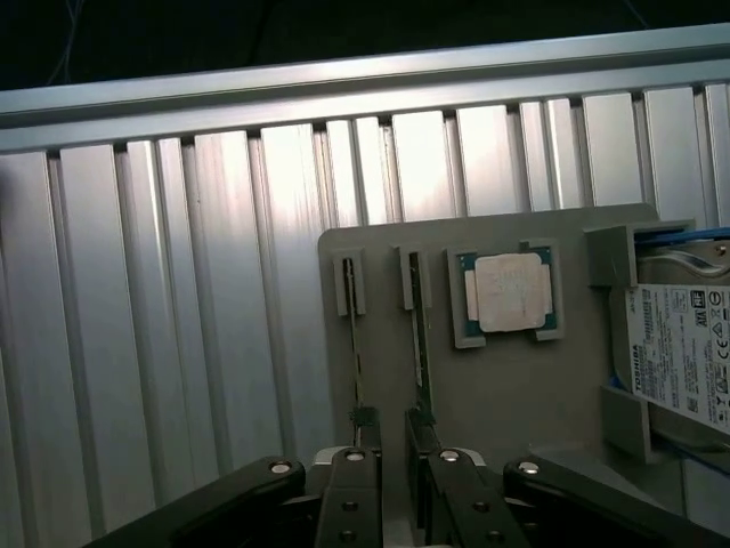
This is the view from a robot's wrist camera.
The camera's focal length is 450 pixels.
Could you estimate how far the hard drive at column 684, row 355 is from the camera? Report lengths in meters. -> 0.205
quick q: pixel column 165, row 265 under 0.2m from the cam? (Y/N) -> N.
Compute the depth of pixel column 630, row 403 in camera coordinates. Report lengths in meters. -> 0.241
Depth of the square processor at column 510, row 295 from the viewer? Report lengths in meters. -> 0.253
Pixel column 134, row 188 and the square processor at column 510, row 295: distance? Report lengths in meters. -> 0.230
Distance from pixel column 501, row 30 to the hard drive at column 684, row 355? Report lengths in meters. -> 1.125
